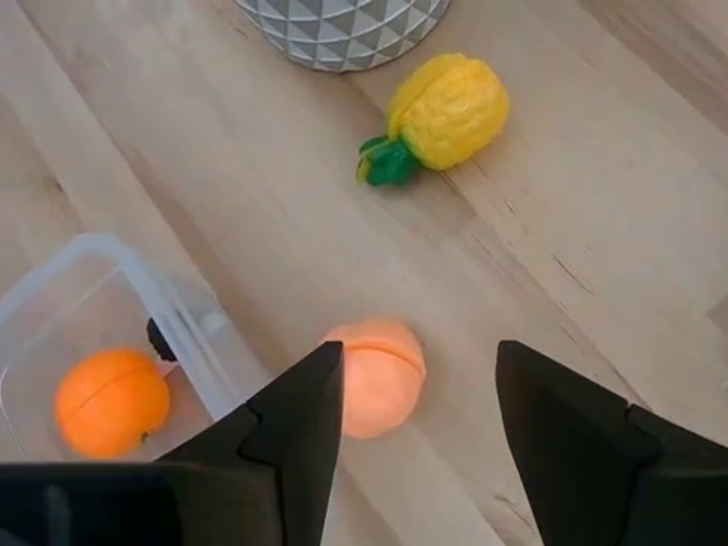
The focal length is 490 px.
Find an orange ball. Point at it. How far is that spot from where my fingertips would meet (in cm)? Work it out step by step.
Where the fingertips would meet: pixel (429, 359), depth: about 10.9 cm
Orange ball: pixel (114, 392), depth: about 23.9 cm
Forward = object depth - fingertip depth = 23.9 - 10.9 = 13.0 cm
Right of the fingertips: about -14.2 cm
Down from the fingertips: about 3.9 cm
Total distance = sqrt(forward^2 + right^2 + down^2) = sqrt(13.0^2 + (-14.2)^2 + 3.9^2) = 19.6 cm
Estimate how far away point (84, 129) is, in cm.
32.5
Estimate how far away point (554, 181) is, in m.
0.25
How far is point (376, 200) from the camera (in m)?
0.27
